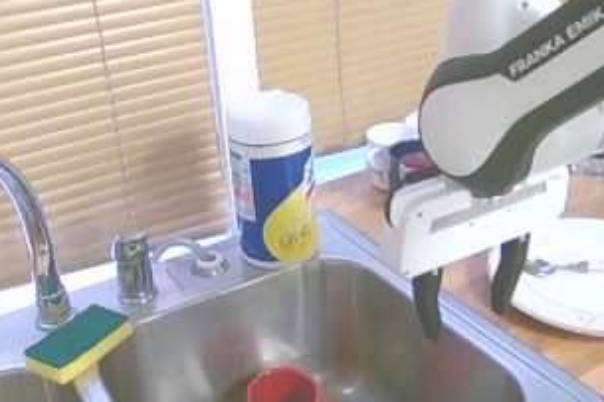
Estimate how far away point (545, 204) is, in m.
0.750
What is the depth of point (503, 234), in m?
0.735
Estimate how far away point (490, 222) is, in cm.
71.9
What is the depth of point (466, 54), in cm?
63.3
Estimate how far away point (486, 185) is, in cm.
54.0
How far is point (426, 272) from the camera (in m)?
0.712
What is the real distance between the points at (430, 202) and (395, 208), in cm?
3.1
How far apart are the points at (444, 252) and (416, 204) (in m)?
0.066
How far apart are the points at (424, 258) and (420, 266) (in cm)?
0.8
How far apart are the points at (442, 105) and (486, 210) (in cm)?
20.6
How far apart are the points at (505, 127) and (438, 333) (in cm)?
31.0
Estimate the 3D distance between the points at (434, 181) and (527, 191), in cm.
10.8
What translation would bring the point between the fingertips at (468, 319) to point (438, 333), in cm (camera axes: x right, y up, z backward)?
-3.5, -0.6, 3.3
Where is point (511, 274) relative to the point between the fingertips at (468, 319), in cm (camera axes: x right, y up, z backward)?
4.1, 4.7, 1.0
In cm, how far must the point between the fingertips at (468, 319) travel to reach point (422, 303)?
6.5
